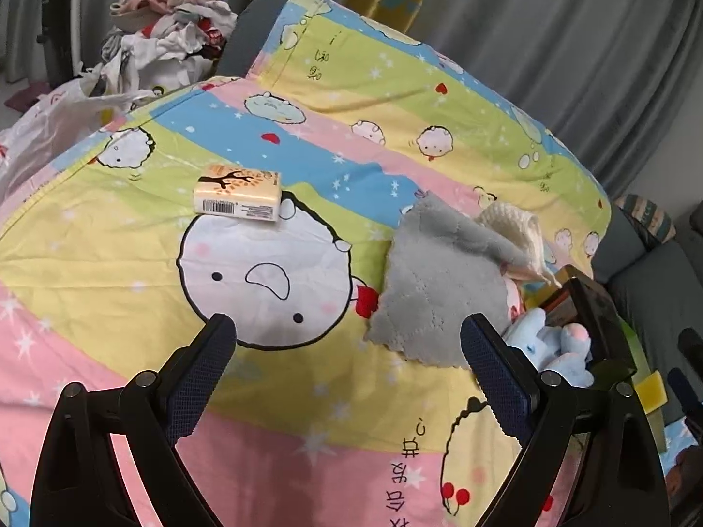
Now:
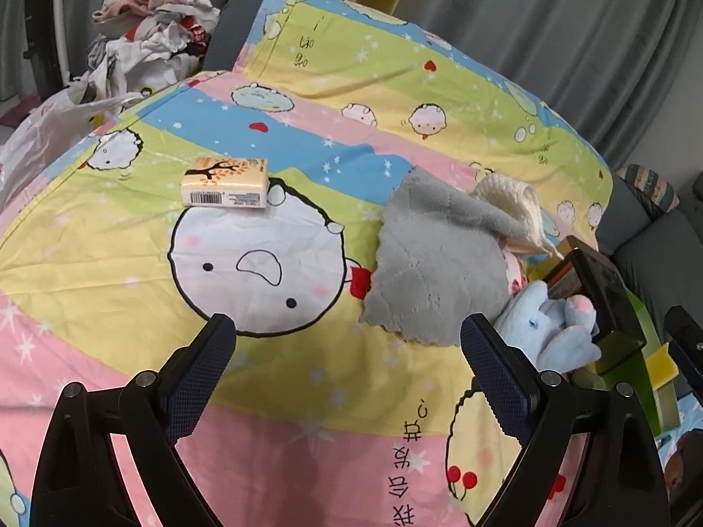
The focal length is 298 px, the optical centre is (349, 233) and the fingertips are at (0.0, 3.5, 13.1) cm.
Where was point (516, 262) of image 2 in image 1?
[515, 288]
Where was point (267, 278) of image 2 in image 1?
[275, 292]
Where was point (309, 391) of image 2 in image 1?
[313, 405]
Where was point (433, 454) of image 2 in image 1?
[429, 470]
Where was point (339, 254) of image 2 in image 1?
[346, 272]
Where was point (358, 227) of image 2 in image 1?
[365, 246]
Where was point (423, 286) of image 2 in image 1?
[428, 309]
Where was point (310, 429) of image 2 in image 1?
[312, 442]
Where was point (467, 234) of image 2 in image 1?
[472, 260]
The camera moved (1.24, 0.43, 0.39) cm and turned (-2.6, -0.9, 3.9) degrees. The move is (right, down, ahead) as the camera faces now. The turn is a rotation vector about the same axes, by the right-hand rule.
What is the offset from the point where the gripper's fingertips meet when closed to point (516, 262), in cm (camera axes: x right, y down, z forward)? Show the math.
In image 1: (515, 288)
Lens distortion: too large to triangulate
Estimated depth ≈ 28.7 cm
Right of the camera ≈ 18.1 cm
Down from the camera ≈ 3.2 cm
From the fingertips = (right, down, depth) − fingertips = (18.1, 3.2, 28.7) − (0.0, 3.5, 13.1) = (18.1, -0.3, 15.6) cm
Between the fingers? no
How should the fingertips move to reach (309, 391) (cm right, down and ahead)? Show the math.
In image 1: (313, 405)
Lens distortion: significant, but it mostly cancels in the depth
With the camera's turn undone = (313, 405) rotated by (2.6, 0.9, -3.9) degrees = (330, 389)
Disparity in x = 330 − 309 = 21 px
Pixels from centre = 330 − 349 = -19 px
Depth = (focal length × move right − pixels from centre × move ahead) / disparity = (298 × 1.24 − (-19) × 0.39) / 21 = (369.52 − (-7.41)) / 21 = 376.93 / 21 = 17.9 cm
Right of the camera ≈ -2.7 cm
Down from the camera ≈ 10.6 cm
From the fingertips = (right, down, depth) − fingertips = (-2.7, 10.6, 17.9) − (0.0, 3.5, 13.1) = (-2.7, 7.1, 4.8) cm
Between the fingers? no
